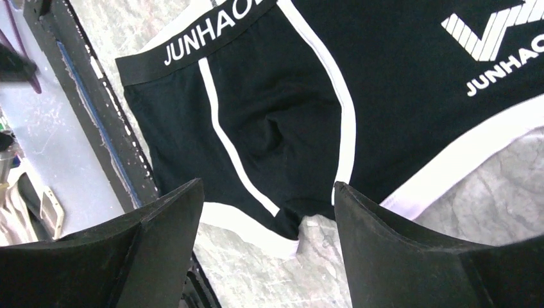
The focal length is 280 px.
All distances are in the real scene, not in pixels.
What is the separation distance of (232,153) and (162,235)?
0.16 meters

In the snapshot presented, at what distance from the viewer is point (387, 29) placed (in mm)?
151

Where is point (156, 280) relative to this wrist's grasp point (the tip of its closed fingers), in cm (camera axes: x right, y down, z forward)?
(-3.5, 2.4, -5.6)

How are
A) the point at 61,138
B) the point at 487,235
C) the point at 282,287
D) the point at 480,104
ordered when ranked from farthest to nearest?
the point at 61,138 > the point at 282,287 > the point at 487,235 > the point at 480,104

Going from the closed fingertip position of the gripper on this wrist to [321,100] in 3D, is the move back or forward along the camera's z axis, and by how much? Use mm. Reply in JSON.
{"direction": "forward", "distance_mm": 37}

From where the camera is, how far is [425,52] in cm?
14.3

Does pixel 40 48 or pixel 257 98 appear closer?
pixel 257 98

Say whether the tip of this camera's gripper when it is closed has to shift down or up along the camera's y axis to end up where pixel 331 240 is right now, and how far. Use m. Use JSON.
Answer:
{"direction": "down", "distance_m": 0.053}

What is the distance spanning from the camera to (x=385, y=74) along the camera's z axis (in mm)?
157

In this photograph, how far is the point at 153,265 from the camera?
9.0 centimetres

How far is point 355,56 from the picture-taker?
16.4cm

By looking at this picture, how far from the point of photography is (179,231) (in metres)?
0.11

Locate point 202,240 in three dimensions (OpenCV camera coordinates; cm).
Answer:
(-8.9, 10.5, 33.2)

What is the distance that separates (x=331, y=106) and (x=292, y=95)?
3.1 cm

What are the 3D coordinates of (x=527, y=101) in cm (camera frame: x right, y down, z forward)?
(12.1, -2.5, 13.3)

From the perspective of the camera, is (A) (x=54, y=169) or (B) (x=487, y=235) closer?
(B) (x=487, y=235)

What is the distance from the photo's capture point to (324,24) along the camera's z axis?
170mm

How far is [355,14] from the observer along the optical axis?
158mm

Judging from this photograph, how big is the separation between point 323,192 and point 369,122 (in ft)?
0.20

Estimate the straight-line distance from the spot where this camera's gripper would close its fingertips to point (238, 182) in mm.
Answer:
114

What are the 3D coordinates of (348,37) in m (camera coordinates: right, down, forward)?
(0.042, -0.068, 0.164)

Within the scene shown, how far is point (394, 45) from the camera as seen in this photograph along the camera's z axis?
0.15m

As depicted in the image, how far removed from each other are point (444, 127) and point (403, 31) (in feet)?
0.18

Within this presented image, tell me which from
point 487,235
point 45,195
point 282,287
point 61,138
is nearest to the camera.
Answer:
point 487,235

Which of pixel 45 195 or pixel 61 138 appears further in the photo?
pixel 45 195

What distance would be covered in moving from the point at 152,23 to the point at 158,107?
0.08 m

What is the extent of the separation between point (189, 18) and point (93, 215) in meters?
0.45
